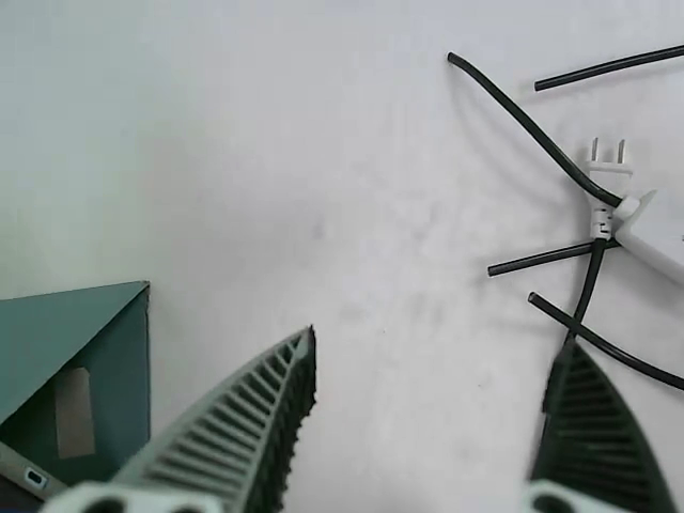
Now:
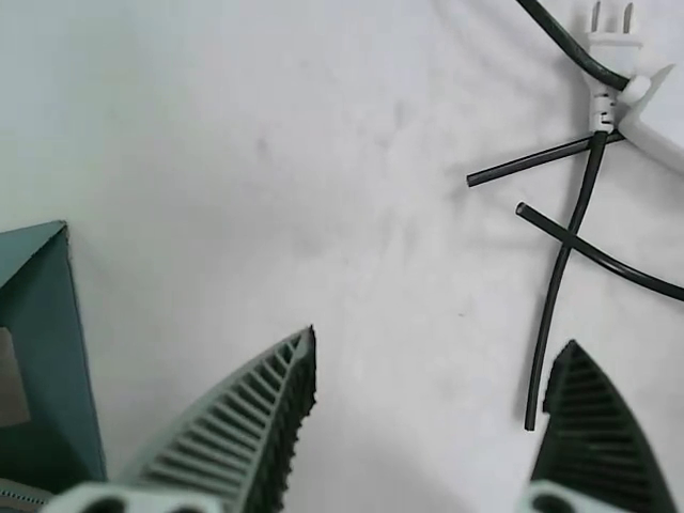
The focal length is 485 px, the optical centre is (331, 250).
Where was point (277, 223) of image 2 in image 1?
[326, 296]
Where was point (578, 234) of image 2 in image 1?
[582, 322]
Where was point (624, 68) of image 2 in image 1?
[618, 190]
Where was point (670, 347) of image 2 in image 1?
[665, 429]
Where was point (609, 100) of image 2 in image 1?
[606, 214]
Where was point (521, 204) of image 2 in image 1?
[532, 293]
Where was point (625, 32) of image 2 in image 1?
[619, 162]
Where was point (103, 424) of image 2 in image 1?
hidden
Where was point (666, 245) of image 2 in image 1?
[659, 337]
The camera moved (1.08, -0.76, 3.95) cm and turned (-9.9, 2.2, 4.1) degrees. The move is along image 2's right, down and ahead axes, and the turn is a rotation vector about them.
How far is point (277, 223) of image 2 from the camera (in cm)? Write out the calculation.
Same point in image 1: (326, 296)
Lens distortion: small
Corrected for the turn = (326, 296) rotated by (9.9, -2.2, -4.1) degrees = (308, 213)
Disparity in x = 308 - 277 = 31 px
Pixels from centre = 308 - 331 = -23 px
Depth = (focal length * move right - pixels from centre * move ahead) / disparity = (485 * 1.08 - (-23) * 3.95) / 31 = (523.8 - (-90.85)) / 31 = 614.65 / 31 = 19.8 cm
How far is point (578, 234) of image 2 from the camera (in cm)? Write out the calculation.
Same point in image 1: (582, 322)
Lens distortion: small
Corrected for the turn = (582, 322) rotated by (9.9, -2.2, -4.1) degrees = (558, 220)
Disparity in x = 558 - 578 = -20 px
Pixels from centre = 558 - 331 = 227 px
Depth = (focal length * move right - pixels from centre * move ahead) / disparity = (485 * 1.08 - 227 * 3.95) / (-20) = (523.8 - 896.65) / (-20) = -372.85 / (-20) = 18.6 cm
